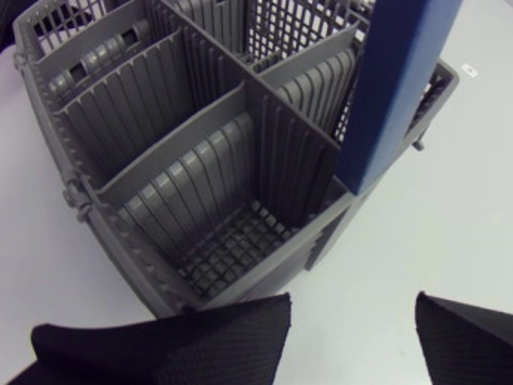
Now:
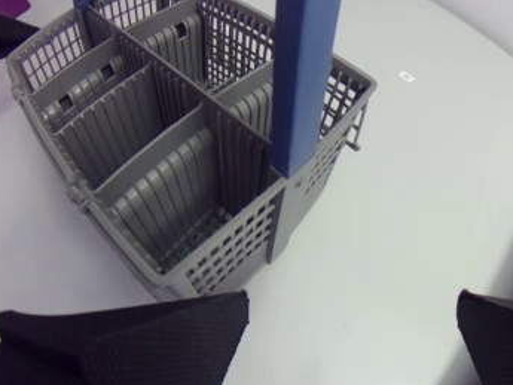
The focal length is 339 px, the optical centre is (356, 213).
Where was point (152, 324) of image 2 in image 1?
on the gripper
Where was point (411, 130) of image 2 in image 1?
[473, 131]
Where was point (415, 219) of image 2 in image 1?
[476, 233]
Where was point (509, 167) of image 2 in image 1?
out of view
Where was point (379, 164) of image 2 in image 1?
[435, 168]
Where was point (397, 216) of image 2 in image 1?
[458, 229]
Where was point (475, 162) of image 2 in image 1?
out of view
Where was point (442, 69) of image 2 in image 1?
[503, 65]
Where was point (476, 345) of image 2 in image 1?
on the gripper
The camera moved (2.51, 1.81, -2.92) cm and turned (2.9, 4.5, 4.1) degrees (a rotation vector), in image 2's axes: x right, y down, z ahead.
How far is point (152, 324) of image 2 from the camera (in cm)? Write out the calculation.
In image 1: it moves with the camera, so can't triangulate
Estimated depth ≈ 5.2 cm
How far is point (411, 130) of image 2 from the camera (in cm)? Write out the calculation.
In image 1: (473, 131)
Lens distortion: too large to triangulate
Estimated depth ≈ 34.0 cm
